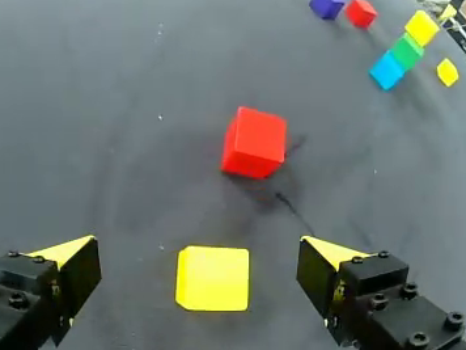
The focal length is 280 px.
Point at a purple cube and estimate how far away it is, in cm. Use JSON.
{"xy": [326, 3], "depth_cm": 28.2}
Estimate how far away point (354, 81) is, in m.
0.254
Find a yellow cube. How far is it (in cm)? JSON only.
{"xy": [214, 274], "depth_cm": 11.4}
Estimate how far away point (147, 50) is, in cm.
20.8
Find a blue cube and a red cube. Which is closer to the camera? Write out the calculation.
Blue cube: pixel (388, 71), depth ≈ 24.9 cm
Red cube: pixel (254, 143), depth ≈ 15.2 cm
Comparison: 15.2 < 24.9
Answer: red cube
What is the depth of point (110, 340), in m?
0.112
